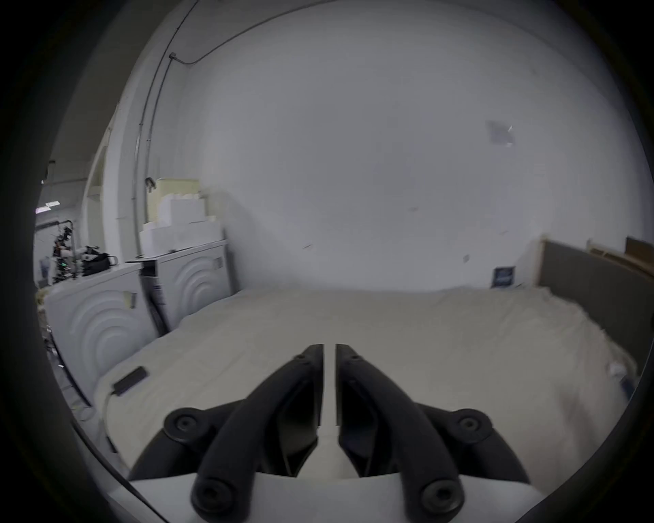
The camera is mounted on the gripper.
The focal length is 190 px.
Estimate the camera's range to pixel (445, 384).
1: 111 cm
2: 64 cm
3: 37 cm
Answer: 3: 37 cm
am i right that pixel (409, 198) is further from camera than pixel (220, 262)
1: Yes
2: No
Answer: 2: No
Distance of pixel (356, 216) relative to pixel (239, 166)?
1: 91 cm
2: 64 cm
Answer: 1: 91 cm
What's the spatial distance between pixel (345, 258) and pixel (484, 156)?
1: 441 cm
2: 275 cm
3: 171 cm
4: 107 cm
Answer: 4: 107 cm
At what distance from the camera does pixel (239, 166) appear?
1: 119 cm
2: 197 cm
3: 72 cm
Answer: 1: 119 cm
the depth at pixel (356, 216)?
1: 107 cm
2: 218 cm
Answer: 1: 107 cm
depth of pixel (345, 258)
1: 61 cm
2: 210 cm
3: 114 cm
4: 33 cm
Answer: 3: 114 cm
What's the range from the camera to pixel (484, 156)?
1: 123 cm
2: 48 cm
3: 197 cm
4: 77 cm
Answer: 4: 77 cm
